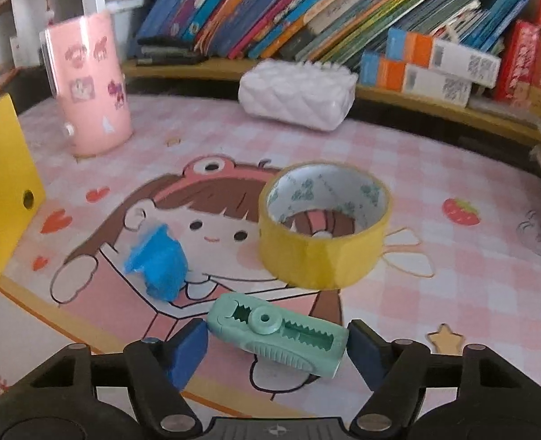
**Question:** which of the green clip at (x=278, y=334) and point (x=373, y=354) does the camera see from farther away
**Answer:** the green clip at (x=278, y=334)

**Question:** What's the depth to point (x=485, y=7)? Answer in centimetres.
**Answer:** 31.2 centimetres

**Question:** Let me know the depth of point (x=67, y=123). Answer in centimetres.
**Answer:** 31.6 centimetres

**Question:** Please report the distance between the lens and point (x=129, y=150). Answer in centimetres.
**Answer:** 35.0 centimetres

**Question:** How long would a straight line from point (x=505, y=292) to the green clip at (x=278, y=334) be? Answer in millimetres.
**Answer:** 179 millimetres

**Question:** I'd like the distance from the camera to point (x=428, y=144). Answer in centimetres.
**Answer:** 35.5 centimetres

